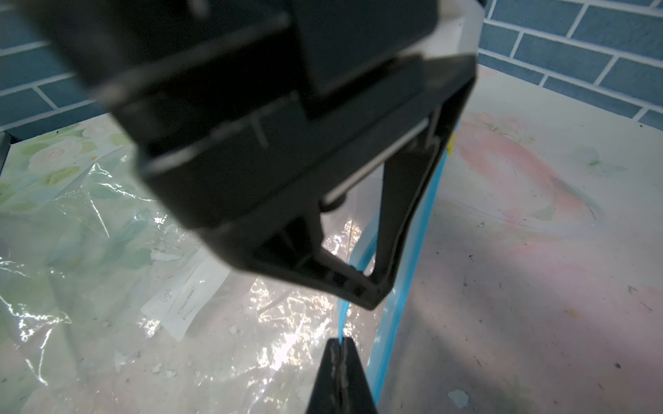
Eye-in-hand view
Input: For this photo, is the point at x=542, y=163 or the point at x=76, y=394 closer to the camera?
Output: The point at x=76, y=394
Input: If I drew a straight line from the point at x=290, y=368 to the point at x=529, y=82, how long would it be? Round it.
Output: About 53 centimetres
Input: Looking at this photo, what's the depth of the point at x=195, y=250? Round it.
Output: About 22 centimetres
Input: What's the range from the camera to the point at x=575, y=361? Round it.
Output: About 16 centimetres
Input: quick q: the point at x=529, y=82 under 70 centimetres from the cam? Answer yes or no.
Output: Yes
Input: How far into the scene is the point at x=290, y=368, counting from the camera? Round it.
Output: About 16 centimetres
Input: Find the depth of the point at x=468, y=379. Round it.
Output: About 15 centimetres
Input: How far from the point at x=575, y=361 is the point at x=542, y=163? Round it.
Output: About 20 centimetres
